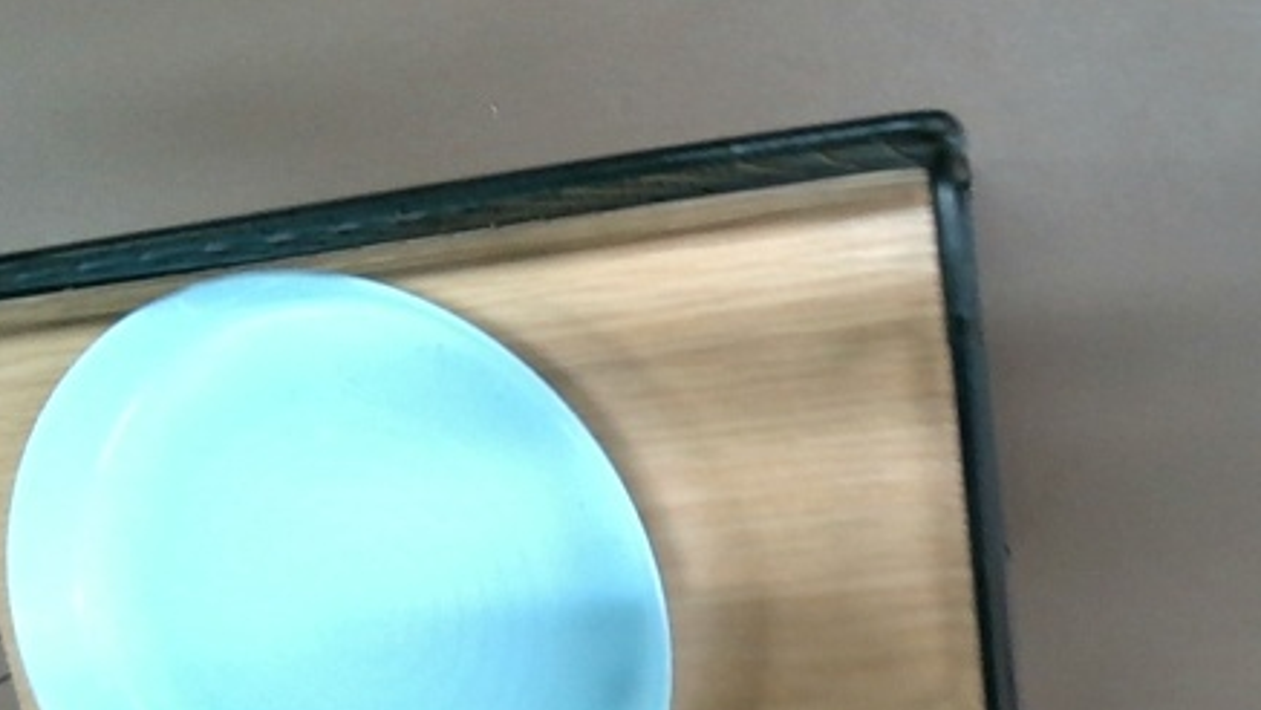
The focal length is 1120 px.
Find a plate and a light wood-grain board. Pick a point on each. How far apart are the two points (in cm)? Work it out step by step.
Plate: pixel (324, 544), depth ~ 29.9 cm
Light wood-grain board: pixel (748, 347), depth ~ 27.6 cm
Offset in the image plane ~ 12.6 cm
Depth offset = 29.9 - 27.6 = 2.3 cm
Total distance = sqrt(offset in the image plane**2 + depth offset**2) = sqrt(12.6**2 + 2.3**2) = 12.8 cm
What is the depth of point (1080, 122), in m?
0.398
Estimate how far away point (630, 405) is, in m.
0.284
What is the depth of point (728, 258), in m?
0.272
